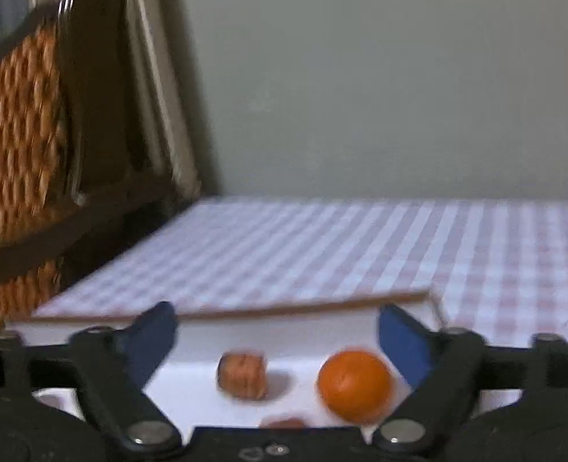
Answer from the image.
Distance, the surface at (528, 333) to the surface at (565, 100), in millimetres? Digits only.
302
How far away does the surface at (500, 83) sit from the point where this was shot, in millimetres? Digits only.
426
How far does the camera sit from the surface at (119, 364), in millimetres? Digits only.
78
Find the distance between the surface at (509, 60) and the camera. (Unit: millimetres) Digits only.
410
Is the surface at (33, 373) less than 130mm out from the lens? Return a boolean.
true
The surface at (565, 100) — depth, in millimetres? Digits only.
391
